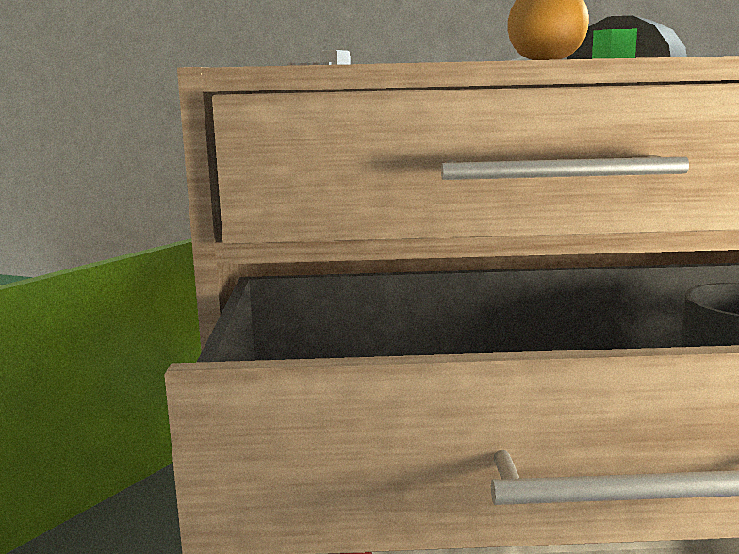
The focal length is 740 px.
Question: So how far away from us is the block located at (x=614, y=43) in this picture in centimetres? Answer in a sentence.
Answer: The camera is separated from the block located at (x=614, y=43) by 63.8 cm.

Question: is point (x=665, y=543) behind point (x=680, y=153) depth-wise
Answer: yes

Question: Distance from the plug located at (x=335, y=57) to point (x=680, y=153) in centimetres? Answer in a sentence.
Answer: The segment joining point (x=680, y=153) and the plug located at (x=335, y=57) has a length of 26.4 cm.

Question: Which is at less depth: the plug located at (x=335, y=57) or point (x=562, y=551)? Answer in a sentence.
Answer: Between point (x=562, y=551) and the plug located at (x=335, y=57), the nearer to the camera turns out to be the plug located at (x=335, y=57).

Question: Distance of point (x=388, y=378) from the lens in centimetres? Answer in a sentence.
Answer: Point (x=388, y=378) is at a depth of 34.5 cm.

